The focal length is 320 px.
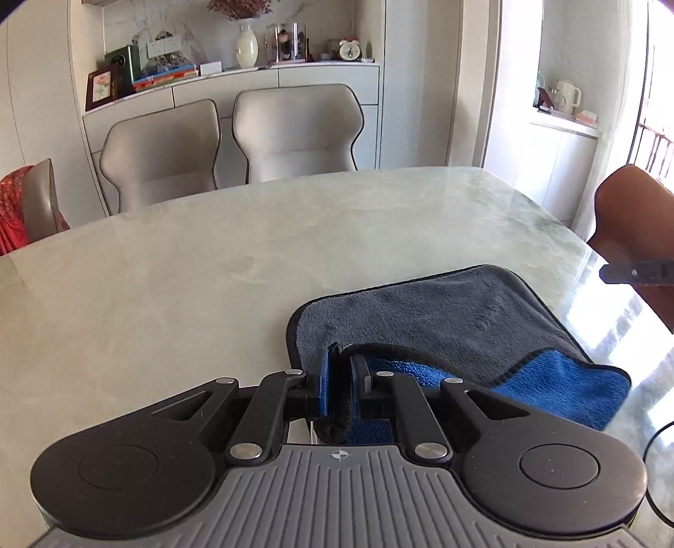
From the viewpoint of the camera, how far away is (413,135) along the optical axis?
132.6cm

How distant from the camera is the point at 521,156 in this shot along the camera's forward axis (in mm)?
1232

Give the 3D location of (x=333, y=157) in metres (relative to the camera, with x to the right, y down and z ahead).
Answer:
(-0.015, -0.467, 1.094)

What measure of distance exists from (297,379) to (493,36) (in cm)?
142.6

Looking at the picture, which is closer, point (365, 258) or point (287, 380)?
point (287, 380)

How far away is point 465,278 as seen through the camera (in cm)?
34.6

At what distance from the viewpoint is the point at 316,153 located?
1081 millimetres

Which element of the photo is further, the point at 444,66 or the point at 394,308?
the point at 444,66

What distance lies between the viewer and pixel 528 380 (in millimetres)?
236

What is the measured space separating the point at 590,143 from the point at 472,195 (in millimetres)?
1885

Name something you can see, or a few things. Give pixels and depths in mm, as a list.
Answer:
- pale marble desk (189, 269): 371 mm
- towel (442, 312): 307 mm

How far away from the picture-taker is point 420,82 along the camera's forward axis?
3.812 ft

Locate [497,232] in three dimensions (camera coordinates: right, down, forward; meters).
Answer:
(0.246, -0.081, 0.440)

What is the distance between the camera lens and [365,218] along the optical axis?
1.506 ft

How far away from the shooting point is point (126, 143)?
0.825 m

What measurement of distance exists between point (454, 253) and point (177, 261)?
14.52 inches

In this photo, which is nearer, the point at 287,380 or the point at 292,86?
the point at 287,380

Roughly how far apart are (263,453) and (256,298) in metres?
0.286
